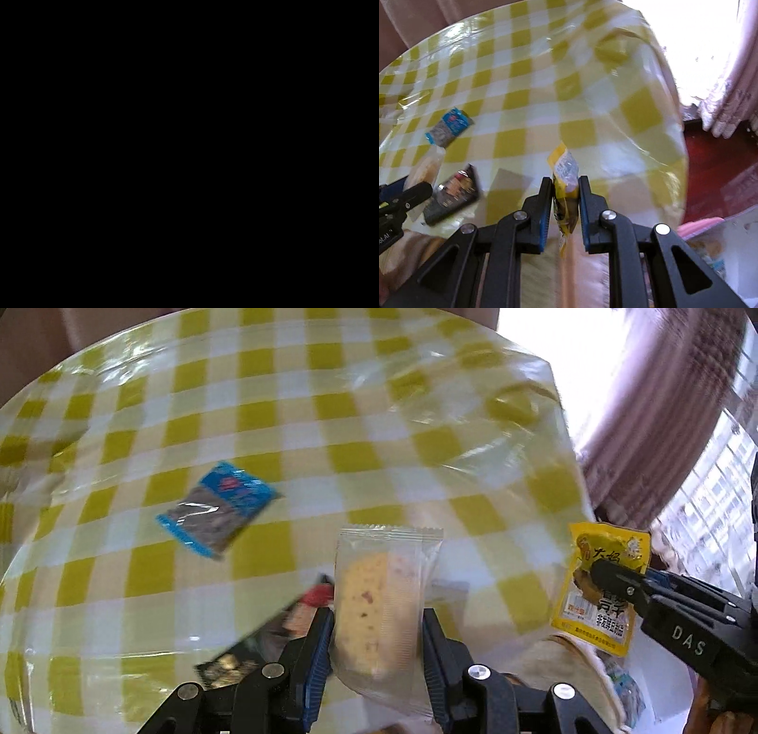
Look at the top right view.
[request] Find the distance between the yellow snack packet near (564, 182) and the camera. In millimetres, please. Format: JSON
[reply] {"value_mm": 106}
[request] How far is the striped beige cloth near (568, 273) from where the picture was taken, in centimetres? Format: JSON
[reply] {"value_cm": 12.4}
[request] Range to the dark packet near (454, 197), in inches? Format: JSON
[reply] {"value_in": 8.5}
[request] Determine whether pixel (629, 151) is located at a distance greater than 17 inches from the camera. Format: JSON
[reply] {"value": false}
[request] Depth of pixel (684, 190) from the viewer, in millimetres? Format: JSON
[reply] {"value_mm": 192}
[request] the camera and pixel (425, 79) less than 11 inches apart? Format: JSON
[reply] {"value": false}
